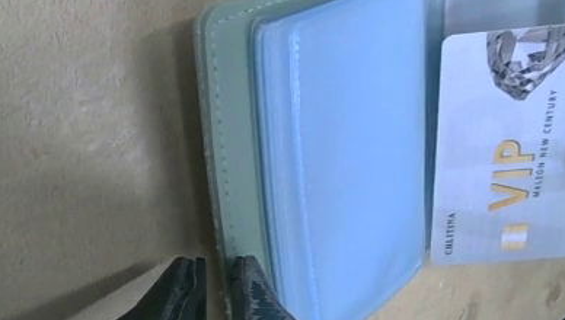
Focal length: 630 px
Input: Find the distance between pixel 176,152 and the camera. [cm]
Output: 14.9 cm
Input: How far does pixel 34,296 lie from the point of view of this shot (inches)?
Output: 5.3 in
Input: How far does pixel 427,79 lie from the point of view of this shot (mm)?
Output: 182 mm
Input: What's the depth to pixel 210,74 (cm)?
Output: 13.5 cm
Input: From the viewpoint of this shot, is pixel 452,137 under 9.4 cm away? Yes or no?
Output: no
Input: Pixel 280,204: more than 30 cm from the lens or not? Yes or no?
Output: no
